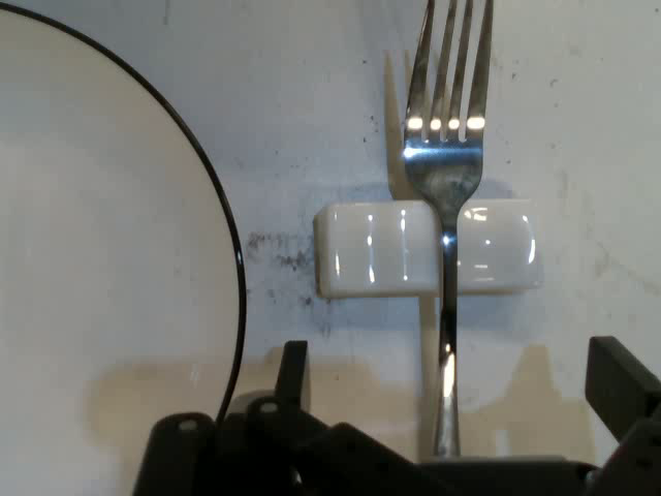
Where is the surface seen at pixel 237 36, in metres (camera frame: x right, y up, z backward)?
(-0.034, 0.075, -0.224)

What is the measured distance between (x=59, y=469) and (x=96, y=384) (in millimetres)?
29

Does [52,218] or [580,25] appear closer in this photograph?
[52,218]

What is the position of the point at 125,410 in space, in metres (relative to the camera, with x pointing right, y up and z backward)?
(-0.067, -0.053, -0.204)

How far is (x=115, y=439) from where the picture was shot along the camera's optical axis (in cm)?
20.3

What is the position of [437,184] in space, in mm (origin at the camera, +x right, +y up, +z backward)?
(36, 21, -213)

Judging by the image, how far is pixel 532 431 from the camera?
22.0 cm

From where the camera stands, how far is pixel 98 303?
209 millimetres

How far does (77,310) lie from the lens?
0.683 feet

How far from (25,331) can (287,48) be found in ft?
0.432

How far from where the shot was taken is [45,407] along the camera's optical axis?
20.5cm

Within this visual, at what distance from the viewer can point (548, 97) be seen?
9.13 inches

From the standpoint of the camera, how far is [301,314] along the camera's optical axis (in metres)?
0.216

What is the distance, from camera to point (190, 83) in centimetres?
22.1

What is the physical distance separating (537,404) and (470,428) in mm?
25

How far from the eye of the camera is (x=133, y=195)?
206mm

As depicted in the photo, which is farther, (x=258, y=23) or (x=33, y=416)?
(x=258, y=23)

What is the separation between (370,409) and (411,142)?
9.3 cm

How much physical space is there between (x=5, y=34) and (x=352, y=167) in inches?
4.56

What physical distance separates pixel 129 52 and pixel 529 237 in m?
0.153

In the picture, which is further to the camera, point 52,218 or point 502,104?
point 502,104
